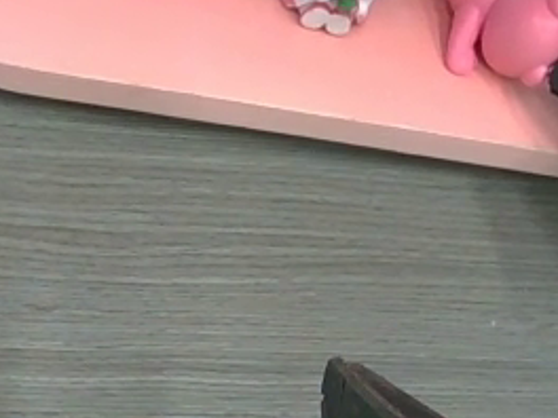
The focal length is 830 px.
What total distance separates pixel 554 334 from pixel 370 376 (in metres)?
0.211

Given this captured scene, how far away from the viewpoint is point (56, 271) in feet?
0.905

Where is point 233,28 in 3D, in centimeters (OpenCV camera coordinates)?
(-1.8, -6.6, 31.4)

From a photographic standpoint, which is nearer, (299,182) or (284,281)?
(284,281)

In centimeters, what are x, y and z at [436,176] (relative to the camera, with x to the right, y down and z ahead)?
(6.2, -1.2, 34.7)

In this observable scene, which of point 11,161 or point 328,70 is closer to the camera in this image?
point 11,161

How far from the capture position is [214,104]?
0.299 metres

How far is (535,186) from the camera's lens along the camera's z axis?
36.0cm

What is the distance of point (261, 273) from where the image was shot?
0.300 m

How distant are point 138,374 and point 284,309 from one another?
59 mm

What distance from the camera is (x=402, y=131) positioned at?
0.317m

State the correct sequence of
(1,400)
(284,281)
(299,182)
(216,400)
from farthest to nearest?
(299,182) > (284,281) > (216,400) > (1,400)

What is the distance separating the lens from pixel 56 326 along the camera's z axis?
266 millimetres

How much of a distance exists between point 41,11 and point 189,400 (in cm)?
14.5

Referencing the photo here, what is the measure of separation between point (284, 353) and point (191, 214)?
0.061m

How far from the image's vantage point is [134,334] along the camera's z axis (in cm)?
27.3

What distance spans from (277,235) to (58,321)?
0.290 feet

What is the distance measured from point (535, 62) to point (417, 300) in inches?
3.81

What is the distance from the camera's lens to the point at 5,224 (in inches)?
10.96

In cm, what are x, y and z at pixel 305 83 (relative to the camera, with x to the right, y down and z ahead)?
(0.9, -4.5, 31.1)

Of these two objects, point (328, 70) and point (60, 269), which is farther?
point (328, 70)

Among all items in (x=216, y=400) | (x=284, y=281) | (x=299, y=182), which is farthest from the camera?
(x=299, y=182)

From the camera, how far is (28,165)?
0.293 meters
